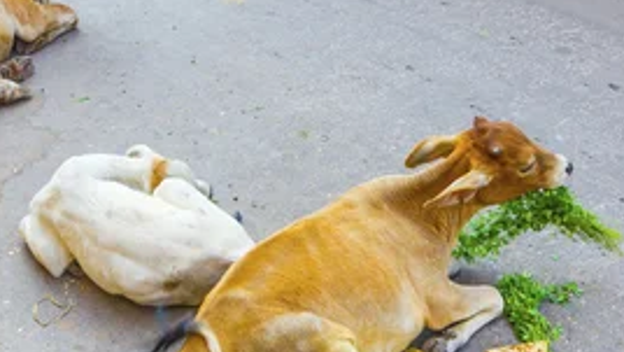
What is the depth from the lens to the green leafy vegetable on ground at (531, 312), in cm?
298.9
